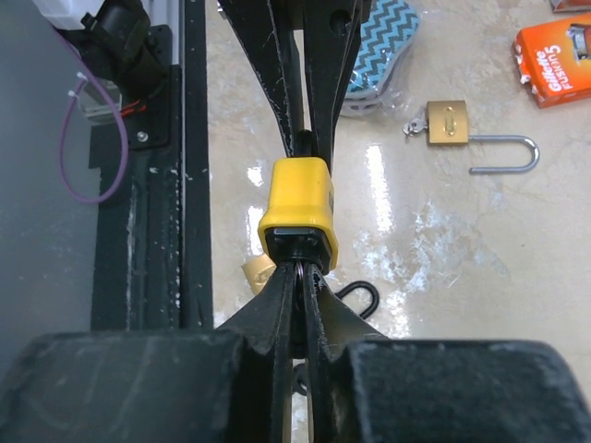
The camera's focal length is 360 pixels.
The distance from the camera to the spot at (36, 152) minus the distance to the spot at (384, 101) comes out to 79 millimeters.
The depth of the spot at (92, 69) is 423 millimeters.
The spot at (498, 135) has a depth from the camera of 433 millimeters.
